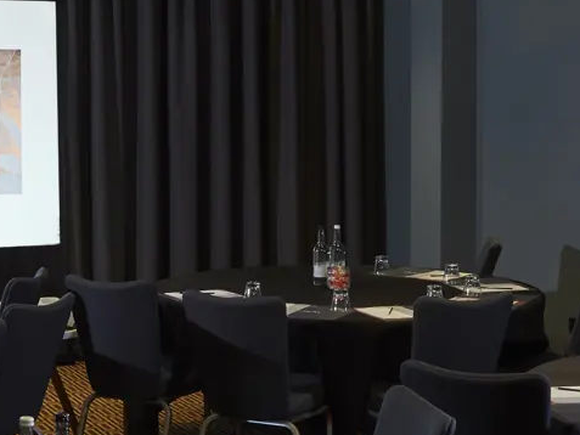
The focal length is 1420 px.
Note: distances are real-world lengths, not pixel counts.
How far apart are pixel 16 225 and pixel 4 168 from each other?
1.14 feet

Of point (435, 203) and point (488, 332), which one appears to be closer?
point (488, 332)

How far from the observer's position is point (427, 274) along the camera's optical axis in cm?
671

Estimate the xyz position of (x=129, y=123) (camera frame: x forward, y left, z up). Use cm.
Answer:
(888, 100, 59)

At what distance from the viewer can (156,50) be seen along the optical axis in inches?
349

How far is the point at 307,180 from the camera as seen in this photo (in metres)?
9.39

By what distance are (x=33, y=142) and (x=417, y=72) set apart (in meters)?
2.43

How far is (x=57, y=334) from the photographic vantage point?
485cm

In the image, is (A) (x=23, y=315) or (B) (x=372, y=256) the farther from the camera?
(B) (x=372, y=256)

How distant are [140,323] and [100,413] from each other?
1.93m

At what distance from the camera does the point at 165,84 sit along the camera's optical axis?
8.96 m

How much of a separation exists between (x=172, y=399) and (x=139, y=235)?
3358 millimetres

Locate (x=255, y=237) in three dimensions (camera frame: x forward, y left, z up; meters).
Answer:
(9.13, 0.22, -0.13)

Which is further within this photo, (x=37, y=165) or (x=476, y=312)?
(x=37, y=165)

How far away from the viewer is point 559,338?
8.31 m

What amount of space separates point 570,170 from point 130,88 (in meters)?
2.72

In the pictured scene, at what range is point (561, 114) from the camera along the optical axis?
323 inches

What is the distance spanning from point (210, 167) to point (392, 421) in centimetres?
604

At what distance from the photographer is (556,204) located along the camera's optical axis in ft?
27.1

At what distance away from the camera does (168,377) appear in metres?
5.58

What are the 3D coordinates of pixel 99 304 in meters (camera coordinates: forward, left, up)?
(5.52, 0.75, -0.34)
